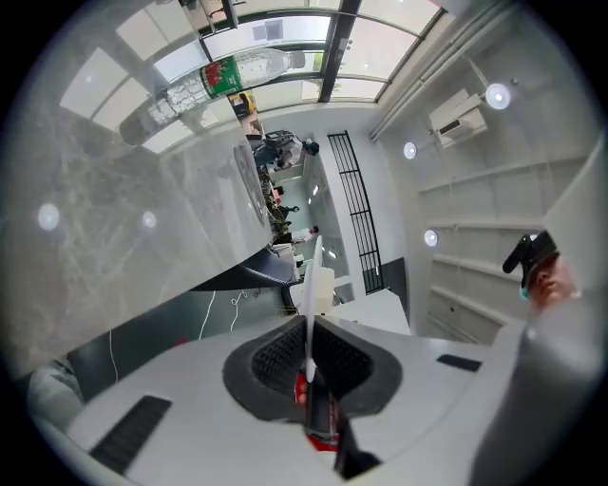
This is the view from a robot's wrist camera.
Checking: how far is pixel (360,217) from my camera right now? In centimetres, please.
The camera is 493.9 cm from pixel (360,217).
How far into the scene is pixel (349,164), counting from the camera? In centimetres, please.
Estimated at 467.6 cm.
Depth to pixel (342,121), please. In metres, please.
3.889 m.
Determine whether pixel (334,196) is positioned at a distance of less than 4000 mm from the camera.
no
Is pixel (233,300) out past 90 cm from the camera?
yes
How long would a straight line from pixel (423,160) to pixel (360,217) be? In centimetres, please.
The distance is about 300.8 cm.
